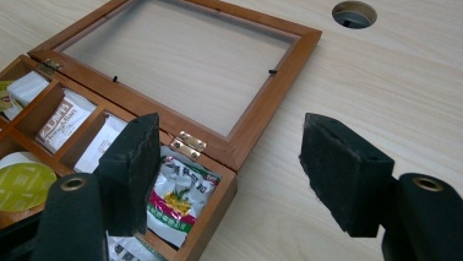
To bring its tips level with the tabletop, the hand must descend 14 cm.
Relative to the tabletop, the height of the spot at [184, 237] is 5 cm.
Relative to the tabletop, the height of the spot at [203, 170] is 5 cm.
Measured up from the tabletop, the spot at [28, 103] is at 5 cm.
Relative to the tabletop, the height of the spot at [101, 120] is 5 cm.
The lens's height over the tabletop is 24 cm.
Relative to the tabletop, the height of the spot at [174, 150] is 5 cm.
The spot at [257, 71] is 0 cm above the tabletop.
